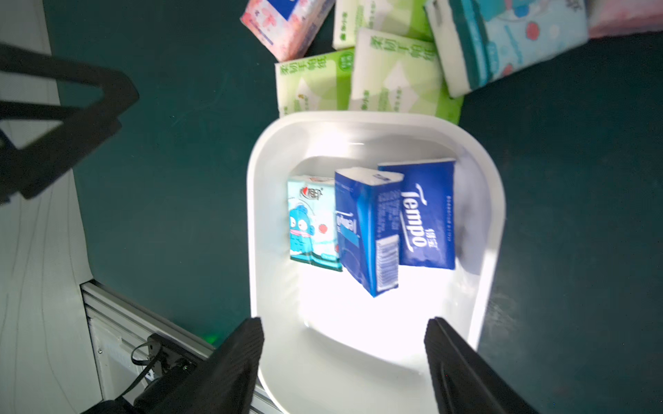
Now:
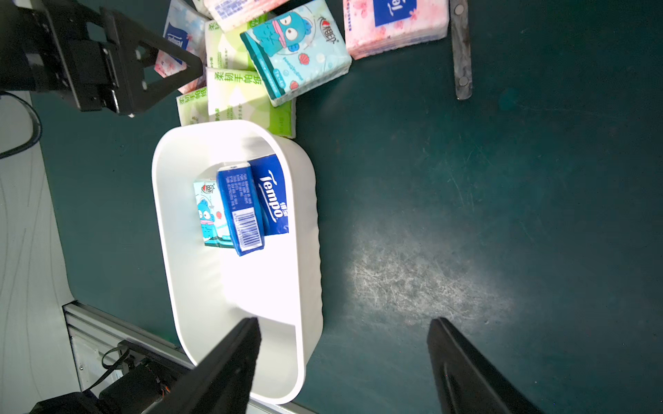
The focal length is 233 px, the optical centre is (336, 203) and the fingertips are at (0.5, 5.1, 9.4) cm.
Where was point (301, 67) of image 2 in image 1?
[526, 43]
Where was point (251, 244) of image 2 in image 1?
[388, 282]
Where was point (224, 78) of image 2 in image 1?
[383, 46]
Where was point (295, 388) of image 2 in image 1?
out of view
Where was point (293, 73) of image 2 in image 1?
[513, 52]
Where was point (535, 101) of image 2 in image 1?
out of view
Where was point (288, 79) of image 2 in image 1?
[504, 61]
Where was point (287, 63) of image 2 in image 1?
[508, 35]
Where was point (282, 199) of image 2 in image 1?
[430, 225]
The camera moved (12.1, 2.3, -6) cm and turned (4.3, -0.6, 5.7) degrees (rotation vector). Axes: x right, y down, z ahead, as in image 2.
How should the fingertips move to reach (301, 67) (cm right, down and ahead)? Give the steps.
Same point in image 1: (526, 43)
Lens distortion: small
Corrected for the turn = (526, 43) rotated by (-4.3, 0.6, -5.7) degrees = (505, 49)
Disparity in x = 505 − 301 = 204 px
Pixels from centre = 505 − 336 = 169 px
Depth = (focal length × move right − pixels from centre × move ahead) ÷ disparity = (233 × 12.1 − 169 × (-6)) ÷ 204 = (2819.3 − (-1014)) ÷ 204 = 3833.3 ÷ 204 = 18.8 cm
Right of the camera ≈ -2.8 cm
Down from the camera ≈ -10.3 cm
Offset = (right, down, depth) − fingertips = (-2.8, -10.3, 18.8) − (0.5, 5.1, 9.4) = (-3.3, -15.4, 9.4) cm
Between the fingers? no
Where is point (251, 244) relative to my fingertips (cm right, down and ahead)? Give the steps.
Same point in image 1: (388, 282)
Lens distortion: small
Corrected for the turn = (388, 282) rotated by (-4.3, 0.6, -5.7) degrees = (401, 296)
Disparity in x = 401 − 251 = 150 px
Pixels from centre = 401 − 336 = 65 px
Depth = (focal length × move right − pixels from centre × move ahead) ÷ disparity = (233 × 12.1 − 65 × (-6)) ÷ 150 = (2819.3 − (-390)) ÷ 150 = 3209.3 ÷ 150 = 21.4 cm
Right of the camera ≈ -7.8 cm
Down from the camera ≈ 3.5 cm
Offset = (right, down, depth) − fingertips = (-7.8, 3.5, 21.4) − (0.5, 5.1, 9.4) = (-8.3, -1.6, 12.0) cm
Between the fingers? no
